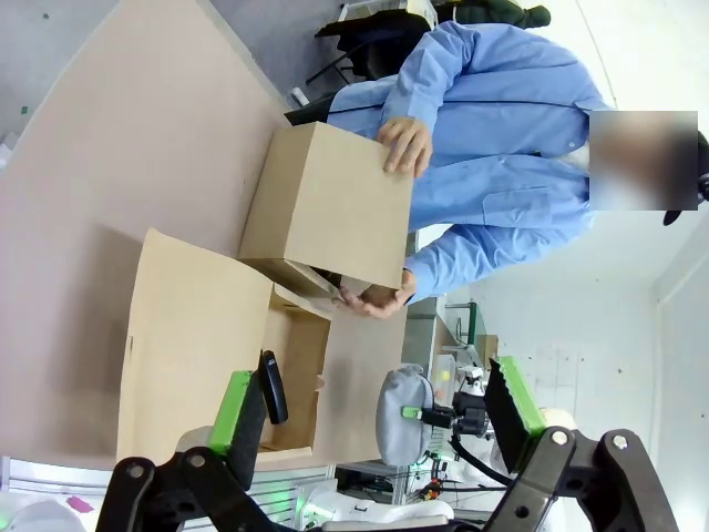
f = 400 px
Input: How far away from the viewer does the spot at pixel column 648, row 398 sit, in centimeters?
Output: It's 259.9 cm away.
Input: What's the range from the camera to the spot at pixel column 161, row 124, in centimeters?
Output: Roughly 44.1 cm from the viewpoint.
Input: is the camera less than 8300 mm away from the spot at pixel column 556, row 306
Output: yes
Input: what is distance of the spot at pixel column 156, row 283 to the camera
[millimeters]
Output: Looks like 362 mm.
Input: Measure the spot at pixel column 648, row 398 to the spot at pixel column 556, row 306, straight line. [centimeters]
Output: Looks like 121.0 cm.
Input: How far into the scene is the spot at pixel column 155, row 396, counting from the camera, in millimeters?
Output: 346 mm, roughly.
